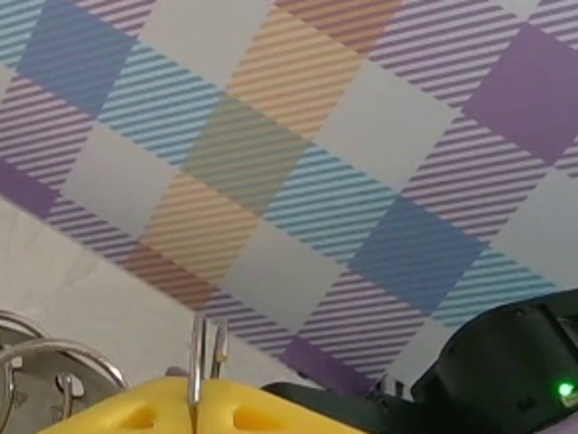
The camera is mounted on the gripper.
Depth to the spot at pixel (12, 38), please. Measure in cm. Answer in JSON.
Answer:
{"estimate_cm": 67}
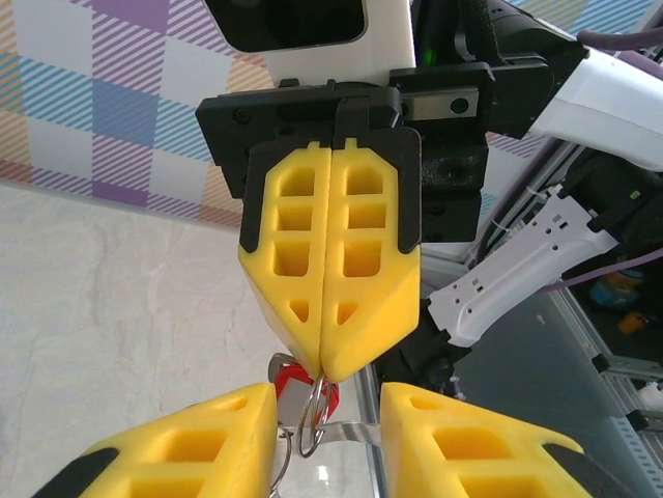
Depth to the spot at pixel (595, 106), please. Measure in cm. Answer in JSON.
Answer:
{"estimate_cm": 26}
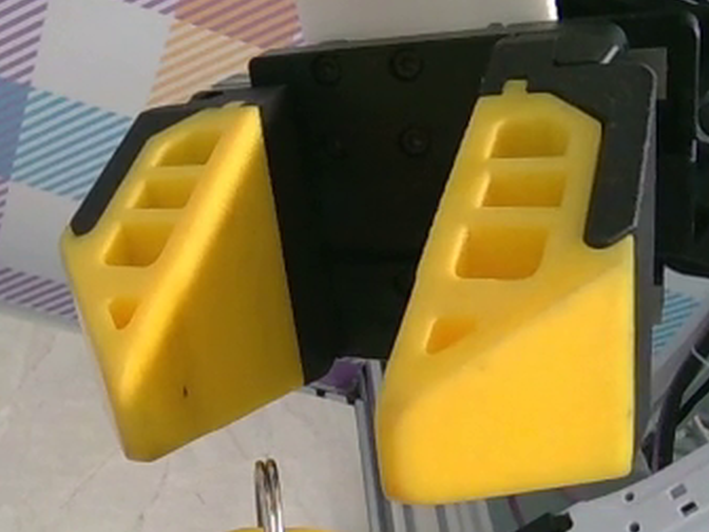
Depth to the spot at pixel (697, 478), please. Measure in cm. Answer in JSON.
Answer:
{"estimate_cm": 45}
